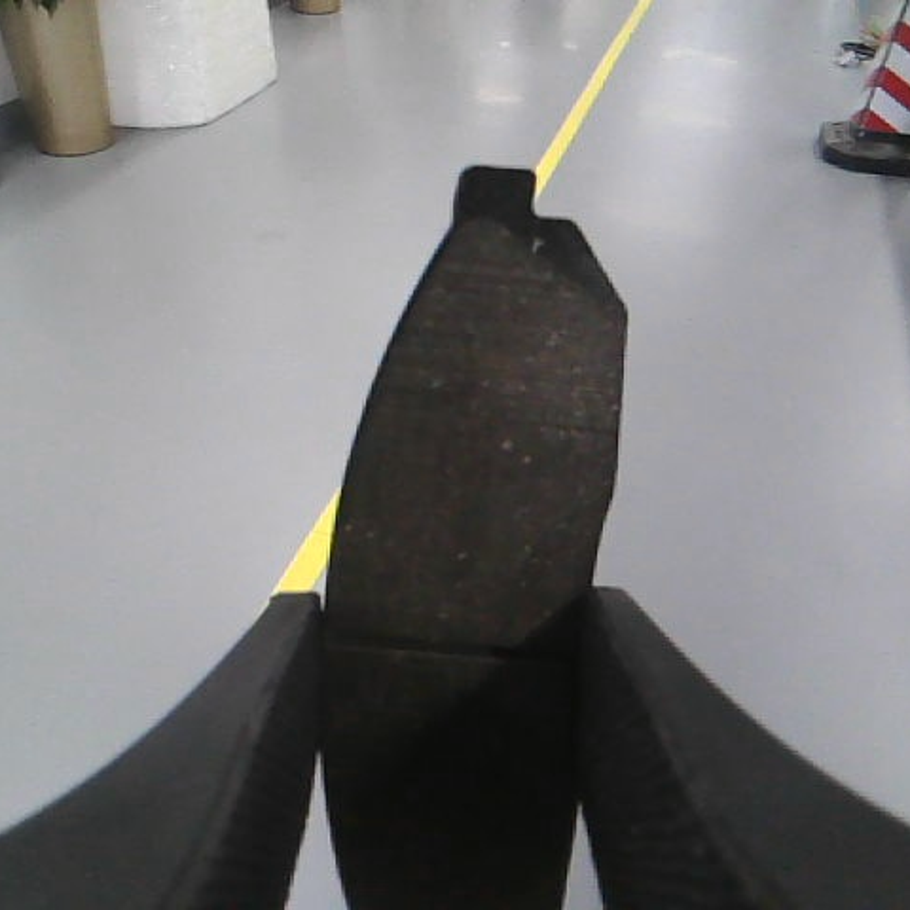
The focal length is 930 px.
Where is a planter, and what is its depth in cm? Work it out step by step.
Pixel: (55, 55)
Opposite edges: (16, 83), (102, 71)
Apparent span = sqrt((102 - 16)^2 + (83 - 71)^2) = 87 px
True span: about 25.1 cm
Distance from the camera = focal length * true span / apparent span = 930 * 25.1 / 87 = 268.3 cm
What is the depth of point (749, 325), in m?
2.22
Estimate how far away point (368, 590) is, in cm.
12.4
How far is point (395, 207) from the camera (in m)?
2.71
